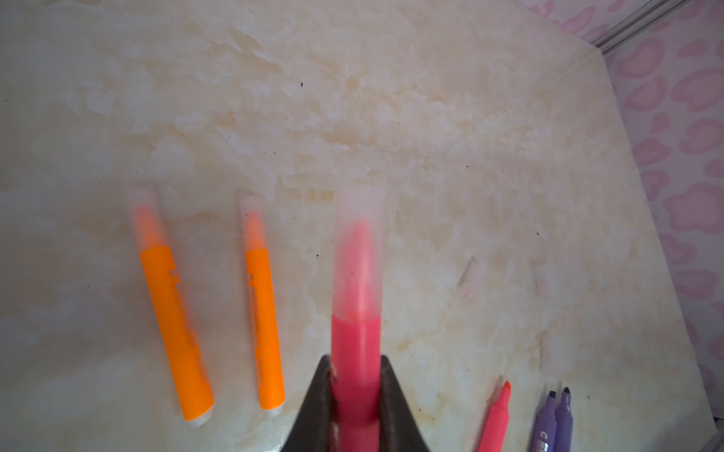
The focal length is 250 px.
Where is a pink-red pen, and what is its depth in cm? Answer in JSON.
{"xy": [496, 424], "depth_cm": 22.6}
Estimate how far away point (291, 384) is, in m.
0.176
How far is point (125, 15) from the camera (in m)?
0.180
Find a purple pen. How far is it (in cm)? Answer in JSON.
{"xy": [544, 434], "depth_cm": 24.9}
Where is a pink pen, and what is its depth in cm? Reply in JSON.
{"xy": [360, 200], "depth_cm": 22.3}
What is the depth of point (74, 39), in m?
0.165
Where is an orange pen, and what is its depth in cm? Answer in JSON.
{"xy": [157, 259], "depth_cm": 14.9}
